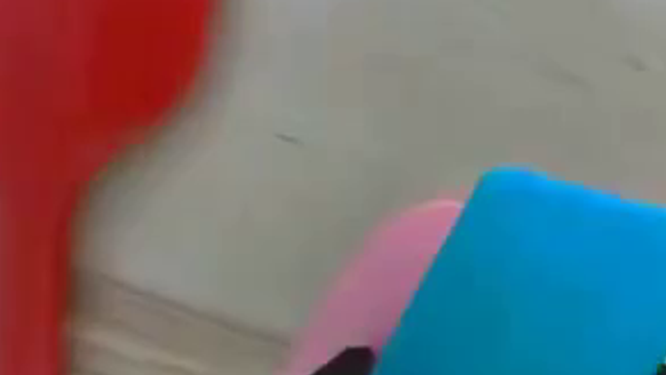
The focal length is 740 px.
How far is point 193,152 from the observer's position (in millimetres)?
103

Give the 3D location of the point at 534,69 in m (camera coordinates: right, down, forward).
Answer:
(0.025, -0.015, 0.093)

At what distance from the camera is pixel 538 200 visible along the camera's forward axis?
78mm

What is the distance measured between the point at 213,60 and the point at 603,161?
2.04 inches

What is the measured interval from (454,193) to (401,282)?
0.051 ft

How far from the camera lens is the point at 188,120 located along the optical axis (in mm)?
102

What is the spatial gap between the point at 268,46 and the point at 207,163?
0.018 m

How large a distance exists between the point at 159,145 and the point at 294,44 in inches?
0.92

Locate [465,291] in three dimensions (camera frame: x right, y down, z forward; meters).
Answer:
(0.015, 0.011, 0.081)

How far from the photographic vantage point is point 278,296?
0.110 m

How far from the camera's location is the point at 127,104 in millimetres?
102

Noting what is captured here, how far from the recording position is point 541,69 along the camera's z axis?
92mm

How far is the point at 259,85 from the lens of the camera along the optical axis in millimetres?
98

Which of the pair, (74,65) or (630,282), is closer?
(630,282)

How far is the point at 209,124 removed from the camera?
0.102 m

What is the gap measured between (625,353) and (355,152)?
43mm

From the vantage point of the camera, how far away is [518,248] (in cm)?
7.9

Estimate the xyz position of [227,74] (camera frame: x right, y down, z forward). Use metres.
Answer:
(-0.013, -0.014, 0.099)

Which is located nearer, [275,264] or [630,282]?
[630,282]
